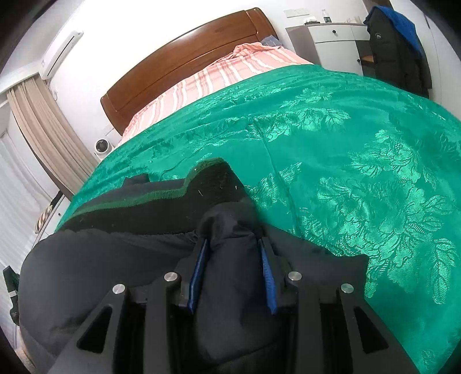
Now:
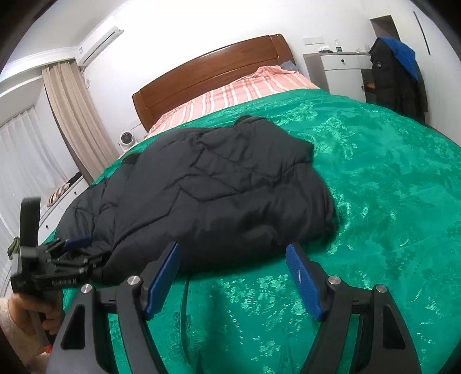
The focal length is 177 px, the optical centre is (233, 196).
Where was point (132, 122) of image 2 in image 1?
[104, 128]
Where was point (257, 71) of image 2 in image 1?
[234, 51]
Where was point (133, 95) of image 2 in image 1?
[101, 99]
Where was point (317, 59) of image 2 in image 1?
[304, 32]
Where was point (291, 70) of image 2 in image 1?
[274, 45]
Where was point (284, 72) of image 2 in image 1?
[266, 49]
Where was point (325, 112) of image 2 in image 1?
[362, 110]
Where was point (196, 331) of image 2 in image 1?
out of view
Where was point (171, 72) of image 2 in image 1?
[138, 66]
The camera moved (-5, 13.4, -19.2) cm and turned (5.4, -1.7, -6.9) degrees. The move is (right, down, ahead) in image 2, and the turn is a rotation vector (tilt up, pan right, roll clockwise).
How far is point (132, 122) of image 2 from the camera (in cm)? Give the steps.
Same point in image 1: (104, 128)
Lens distortion: too large to triangulate
Depth ≈ 187.6 cm
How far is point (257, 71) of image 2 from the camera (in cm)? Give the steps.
Same point in image 1: (234, 51)
Lens distortion: too large to triangulate
Depth ≈ 133.9 cm
